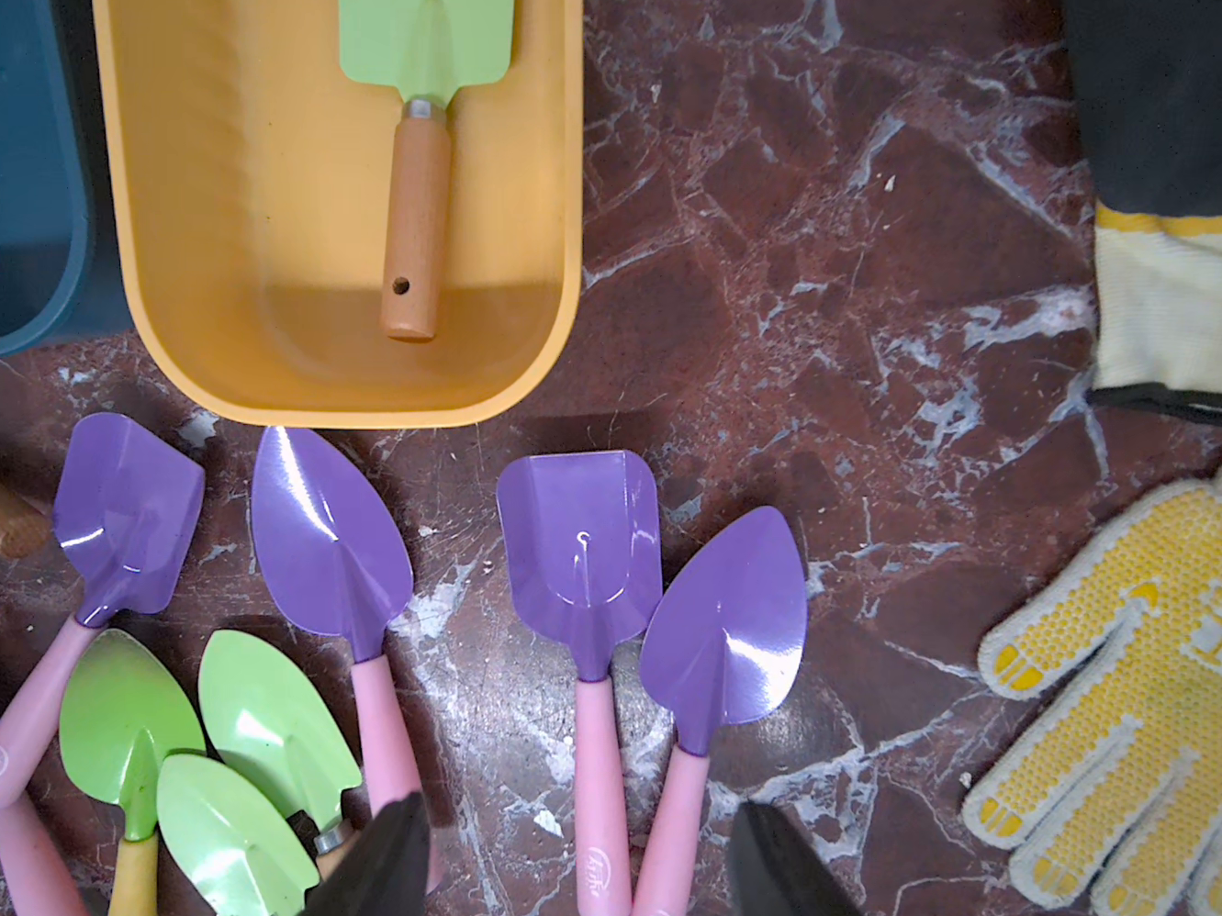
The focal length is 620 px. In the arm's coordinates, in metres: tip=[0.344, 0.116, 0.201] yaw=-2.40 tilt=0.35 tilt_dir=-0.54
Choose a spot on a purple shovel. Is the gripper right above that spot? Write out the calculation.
Purple shovel: at (574, 503)
Where the gripper would land: (622, 540)
Gap right in the picture ≈ -0.021 m
Gap up in the picture ≈ 0.016 m
Picture right, in the arm's axes = (cos(yaw), sin(yaw)) = (cos(-2.40), sin(-2.40)) = (-0.737, -0.675)
Picture up, in the arm's axes = (-sin(yaw), cos(yaw)) = (0.675, -0.737)
Move = gap right × picture right + gap up × picture up = -0.021 × (-0.737, -0.675) + 0.016 × (0.675, -0.737) = (0.026, 0.002) m
Goal = tip + move = (0.344, 0.116) + (0.026, 0.002) = (0.370, 0.118) m
Distance to move = √(0.026² + 0.002²) = 0.026 m
Lined up (within 0.02 m)? 0.026 ≥ 0.02, so no
